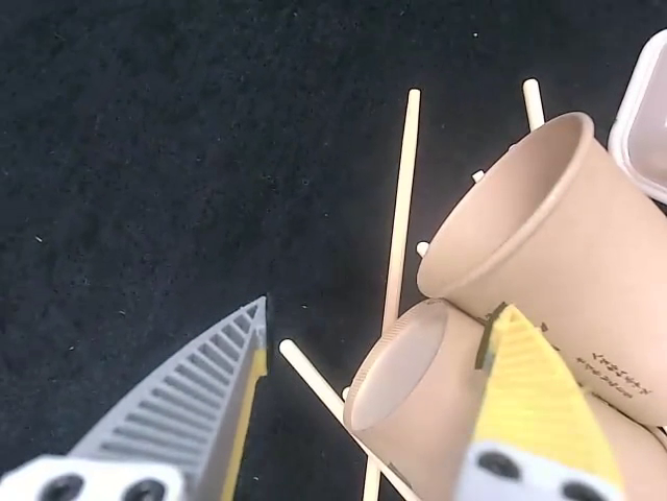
Operator: Depth of the chopstick at (401, 199) from the viewer?
Robot: About 194 millimeters
Operator: How much distance lies between the spot at (194, 57) and the chopstick at (401, 199), point to point?
Robot: About 100 millimeters
Operator: Distance to the spot at (120, 245) exceeds distance to the spot at (572, 472) by how much?
Robot: About 107 millimeters
Operator: From the camera, how far is the spot at (25, 261)?
Robot: About 181 millimeters
Operator: Assess if the spot at (556, 341) is at a larger distance from the camera than the spot at (194, 57). (yes/no)
Robot: No
